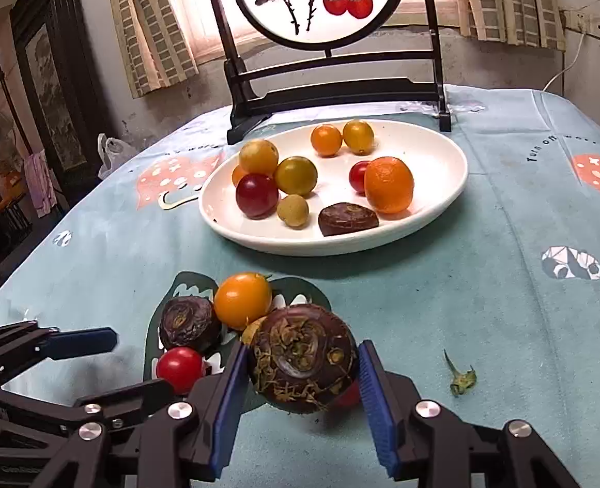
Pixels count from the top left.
State how much farther from the camera pixel 232,56 is than the green stem scrap located at 462,377. (in inches) Leave out the unit.
13.5
State how much farther from the camera pixel 454,124 is than pixel 444,141. (in inches) Leave out the unit.
4.3
State how much farther from the camera pixel 131,60 is than pixel 122,178. (in inches) Leave out the unit.
19.1
State how much farther from the camera pixel 203,137 is than pixel 475,206. (in inches) Leave out the unit.
13.4
Please give distance of pixel 203,137 from the green stem scrap located at 462,377. (in inches) Leave out the unit.
23.1
How far is pixel 131,60 located from pixel 232,56 (inches)? Leave out the unit.
32.6
